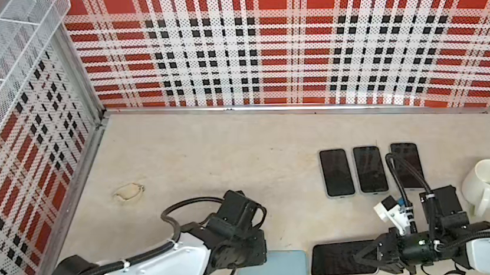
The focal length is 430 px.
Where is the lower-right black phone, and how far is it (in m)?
(372, 178), 1.067 m
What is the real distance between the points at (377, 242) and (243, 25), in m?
0.615
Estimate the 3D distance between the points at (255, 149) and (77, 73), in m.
0.507
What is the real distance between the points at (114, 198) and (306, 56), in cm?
61.0
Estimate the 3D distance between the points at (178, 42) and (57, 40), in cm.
28.4
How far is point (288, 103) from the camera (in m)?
1.282
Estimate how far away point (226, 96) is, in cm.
126.4
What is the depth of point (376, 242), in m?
0.827
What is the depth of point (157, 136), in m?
1.189
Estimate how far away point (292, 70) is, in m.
1.203
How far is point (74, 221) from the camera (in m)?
1.022
